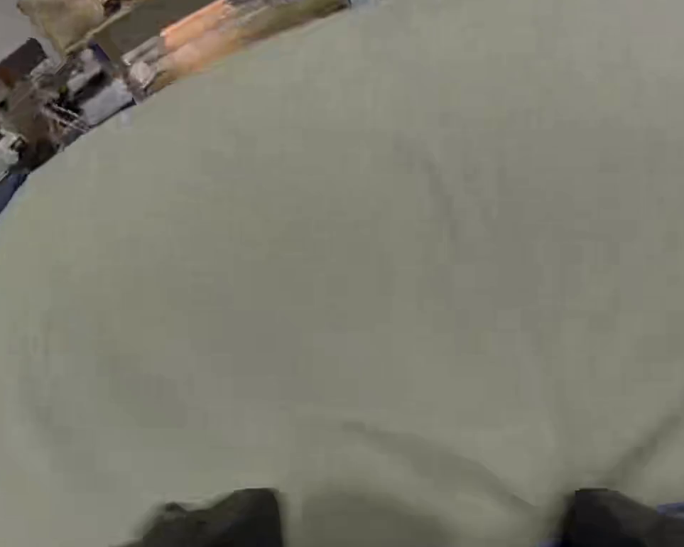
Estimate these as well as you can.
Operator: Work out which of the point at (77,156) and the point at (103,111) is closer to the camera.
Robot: point at (77,156)
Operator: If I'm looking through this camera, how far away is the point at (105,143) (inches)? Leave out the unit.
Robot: 19.0
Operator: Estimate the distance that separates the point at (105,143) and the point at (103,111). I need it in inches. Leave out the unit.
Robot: 124.7
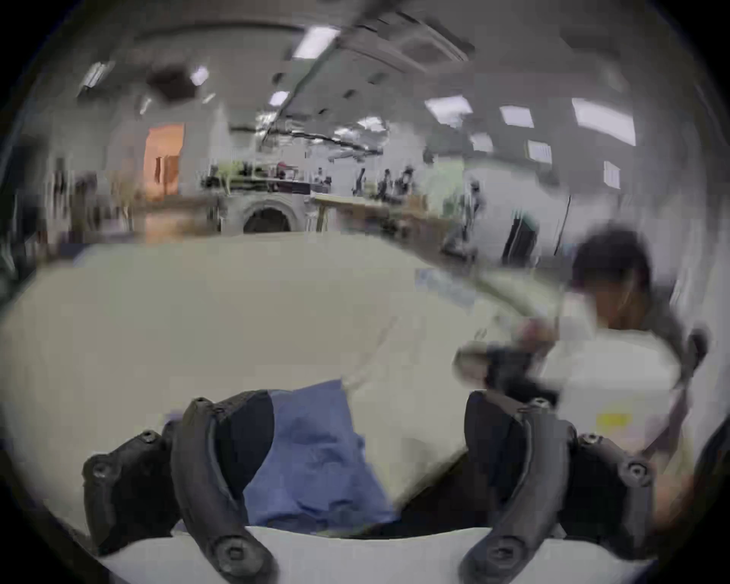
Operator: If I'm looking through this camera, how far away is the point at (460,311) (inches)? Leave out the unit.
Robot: 30.3
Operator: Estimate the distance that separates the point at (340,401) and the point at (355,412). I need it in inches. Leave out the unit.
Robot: 1.2
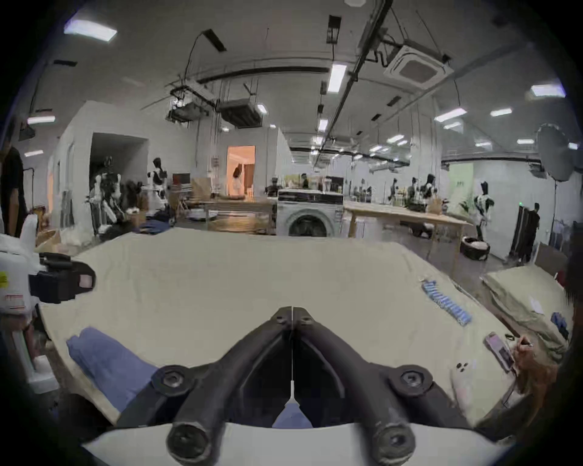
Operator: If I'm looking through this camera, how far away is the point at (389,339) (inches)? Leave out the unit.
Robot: 12.7
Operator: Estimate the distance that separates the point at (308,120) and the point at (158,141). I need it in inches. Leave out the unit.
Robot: 249.8
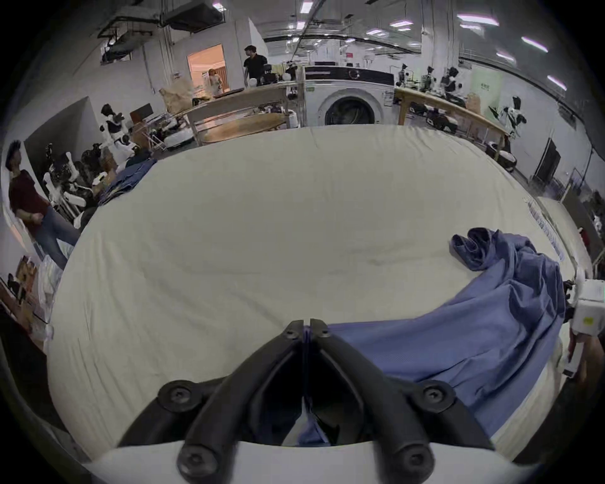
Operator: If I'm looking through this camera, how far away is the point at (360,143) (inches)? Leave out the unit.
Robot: 19.0
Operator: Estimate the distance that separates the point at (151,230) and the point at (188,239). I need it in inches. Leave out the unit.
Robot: 5.2
